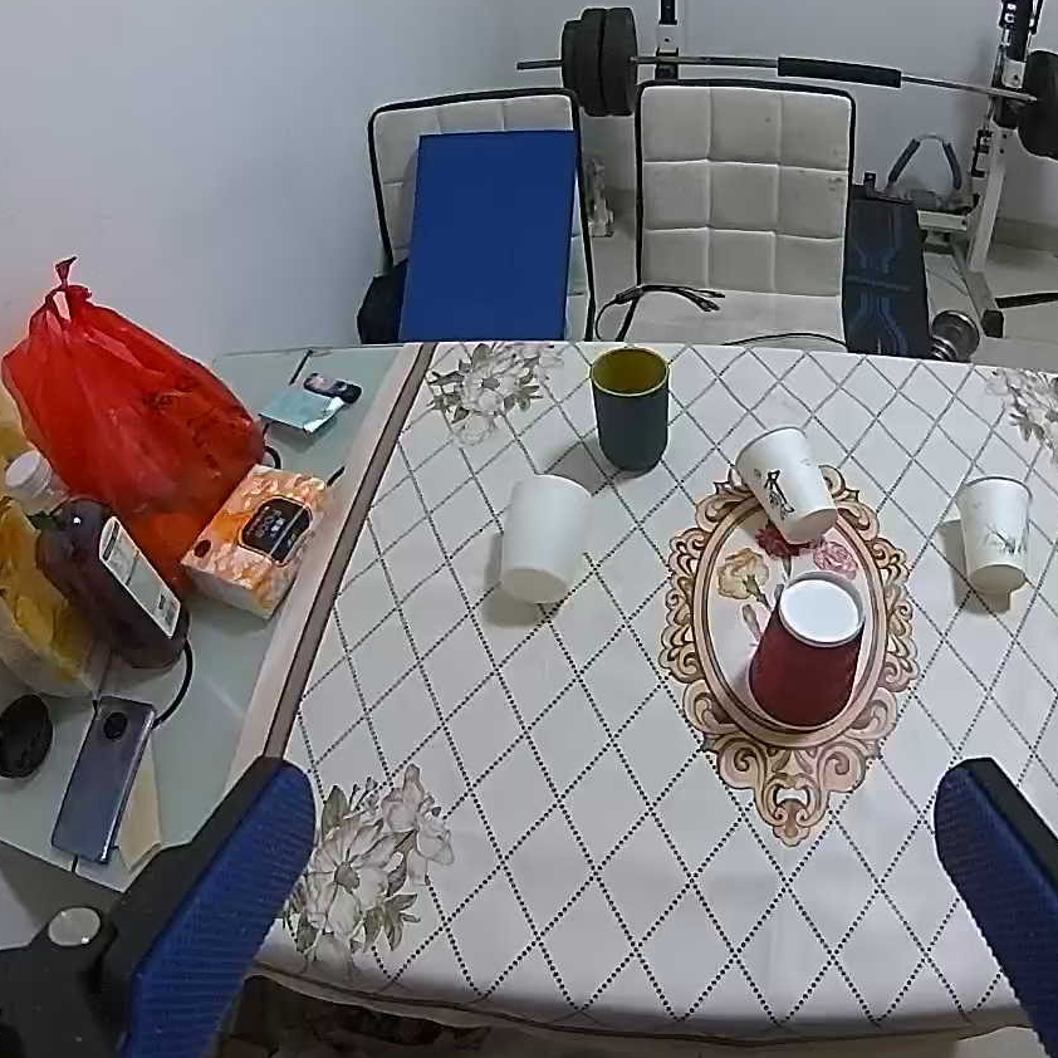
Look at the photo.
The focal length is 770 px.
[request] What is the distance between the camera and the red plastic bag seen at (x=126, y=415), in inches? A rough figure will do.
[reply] around 24 in
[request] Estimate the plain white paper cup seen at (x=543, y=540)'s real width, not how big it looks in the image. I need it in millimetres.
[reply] around 71 mm
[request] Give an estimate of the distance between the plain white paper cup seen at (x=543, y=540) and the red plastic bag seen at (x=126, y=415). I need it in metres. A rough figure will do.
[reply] around 0.42 m
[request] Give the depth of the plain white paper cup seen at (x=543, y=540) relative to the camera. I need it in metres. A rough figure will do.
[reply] around 0.63 m
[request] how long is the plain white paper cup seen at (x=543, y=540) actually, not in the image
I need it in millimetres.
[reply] around 113 mm
